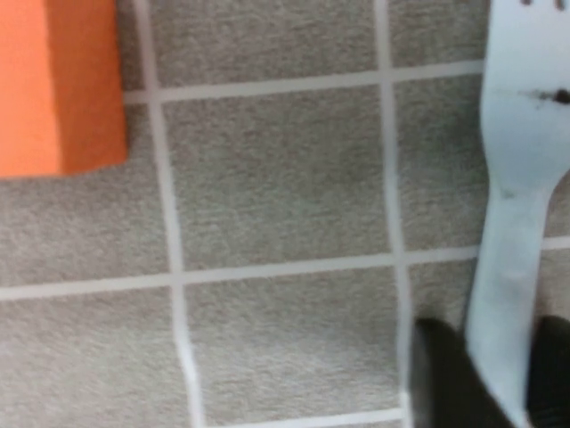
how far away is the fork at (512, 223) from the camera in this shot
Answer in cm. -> 11.5cm.
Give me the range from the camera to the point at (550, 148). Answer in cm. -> 11.2cm.
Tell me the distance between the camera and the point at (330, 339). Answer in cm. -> 12.7cm.
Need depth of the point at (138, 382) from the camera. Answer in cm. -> 12.8cm.
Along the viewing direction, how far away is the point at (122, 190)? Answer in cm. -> 12.0cm.
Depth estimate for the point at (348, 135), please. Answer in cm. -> 11.9cm.
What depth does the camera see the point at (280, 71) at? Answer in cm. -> 11.7cm.
